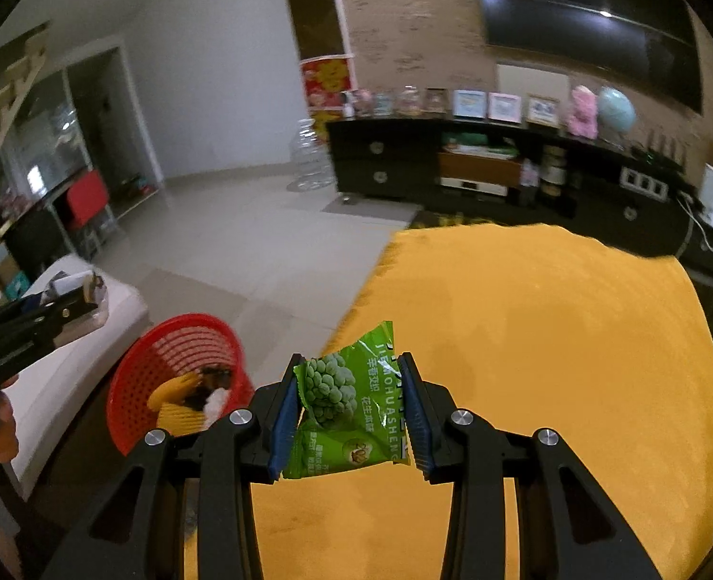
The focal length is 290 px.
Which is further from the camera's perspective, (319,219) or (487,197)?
(319,219)

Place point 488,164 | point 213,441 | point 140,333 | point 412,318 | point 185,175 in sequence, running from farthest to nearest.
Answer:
point 185,175 → point 488,164 → point 140,333 → point 412,318 → point 213,441

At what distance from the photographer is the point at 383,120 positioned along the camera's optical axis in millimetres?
1057

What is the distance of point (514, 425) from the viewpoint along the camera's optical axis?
0.667 feet

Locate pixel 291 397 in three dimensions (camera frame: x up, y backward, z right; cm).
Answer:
(-3.6, -9.2, -2.2)

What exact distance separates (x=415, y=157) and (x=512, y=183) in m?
0.416

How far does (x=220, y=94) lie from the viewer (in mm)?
1758

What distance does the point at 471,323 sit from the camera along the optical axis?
294 mm

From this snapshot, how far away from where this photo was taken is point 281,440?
0.074m

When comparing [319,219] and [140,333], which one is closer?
[140,333]

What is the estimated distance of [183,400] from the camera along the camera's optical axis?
0.347 meters

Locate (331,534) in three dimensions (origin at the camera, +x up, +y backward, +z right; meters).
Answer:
(-0.178, -0.159, -0.017)

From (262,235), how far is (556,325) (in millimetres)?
1307

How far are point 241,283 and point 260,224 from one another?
474 mm

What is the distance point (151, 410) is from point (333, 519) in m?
0.300

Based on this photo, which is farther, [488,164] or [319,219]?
[319,219]

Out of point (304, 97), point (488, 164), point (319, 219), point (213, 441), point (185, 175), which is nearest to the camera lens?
point (213, 441)

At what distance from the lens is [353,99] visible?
1.135m

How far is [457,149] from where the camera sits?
1067 millimetres

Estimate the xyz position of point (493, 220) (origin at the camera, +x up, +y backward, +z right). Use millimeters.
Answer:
(295, -1127, 577)

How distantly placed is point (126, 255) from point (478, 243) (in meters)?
2.161

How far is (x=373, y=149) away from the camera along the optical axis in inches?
45.89

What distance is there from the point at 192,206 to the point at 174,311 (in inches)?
50.34
